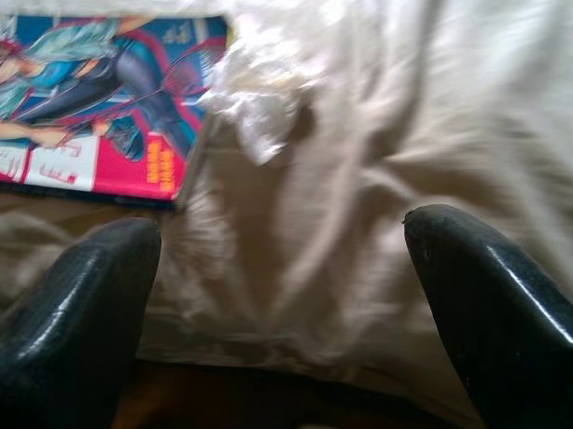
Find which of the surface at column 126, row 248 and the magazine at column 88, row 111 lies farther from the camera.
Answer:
The magazine at column 88, row 111 is further.
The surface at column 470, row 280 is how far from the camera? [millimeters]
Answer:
Close to 72 mm.
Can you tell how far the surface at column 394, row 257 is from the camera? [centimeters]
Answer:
The depth is 20.6 cm.
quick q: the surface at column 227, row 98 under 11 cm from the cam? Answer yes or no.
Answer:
no
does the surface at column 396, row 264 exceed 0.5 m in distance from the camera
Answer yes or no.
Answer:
no
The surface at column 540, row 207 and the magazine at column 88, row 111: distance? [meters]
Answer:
roughly 0.282 m
